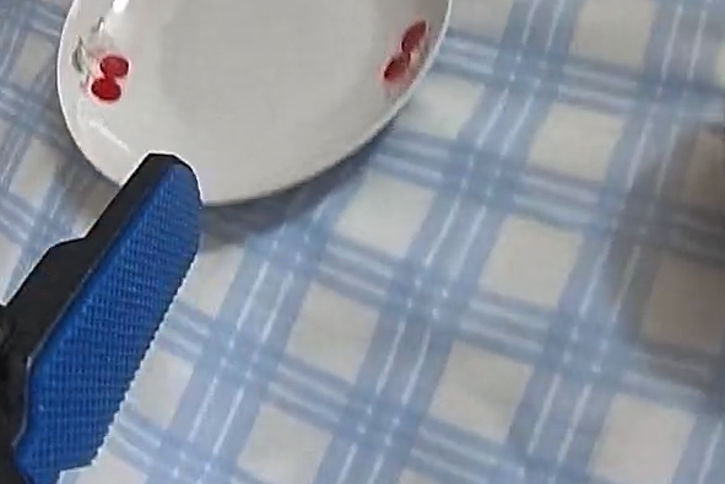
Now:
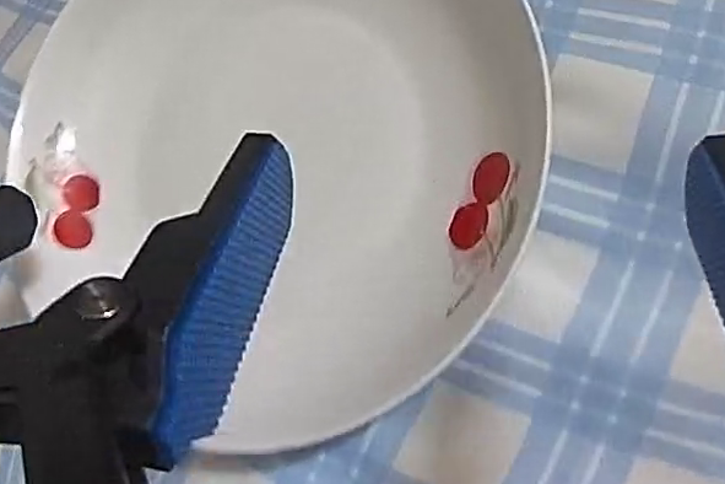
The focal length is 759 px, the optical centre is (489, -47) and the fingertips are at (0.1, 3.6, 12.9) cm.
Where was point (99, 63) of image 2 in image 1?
out of view
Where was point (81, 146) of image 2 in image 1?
[116, 34]
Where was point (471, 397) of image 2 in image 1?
[393, 180]
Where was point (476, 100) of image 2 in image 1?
out of view
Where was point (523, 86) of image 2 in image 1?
out of view
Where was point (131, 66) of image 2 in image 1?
out of view
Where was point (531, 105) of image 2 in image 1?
out of view
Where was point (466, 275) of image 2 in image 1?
[393, 94]
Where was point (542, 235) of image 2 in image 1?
[441, 74]
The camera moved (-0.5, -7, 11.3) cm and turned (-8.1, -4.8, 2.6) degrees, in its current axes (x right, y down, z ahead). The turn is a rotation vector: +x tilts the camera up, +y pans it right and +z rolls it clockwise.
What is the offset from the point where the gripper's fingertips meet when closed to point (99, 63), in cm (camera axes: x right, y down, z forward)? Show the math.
Same point in image 1: out of view, so can't triangulate
Depth ≈ 24.8 cm
Right of the camera ≈ -14.2 cm
Down from the camera ≈ 4.0 cm
Offset = (right, down, depth) − fingertips = (-14.2, 4.0, 24.8) − (0.1, 3.6, 12.9) = (-14.3, 0.4, 11.9) cm
Would the fingertips close on that exact spot? no
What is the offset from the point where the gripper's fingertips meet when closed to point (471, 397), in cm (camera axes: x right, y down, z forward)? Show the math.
Same point in image 1: (393, 180)
Lens distortion: too large to triangulate
Depth ≈ 17.5 cm
Right of the camera ≈ -0.5 cm
Down from the camera ≈ 11.7 cm
Offset = (right, down, depth) − fingertips = (-0.5, 11.7, 17.5) − (0.1, 3.6, 12.9) = (-0.6, 8.1, 4.6) cm
Would the fingertips close on that exact spot? no
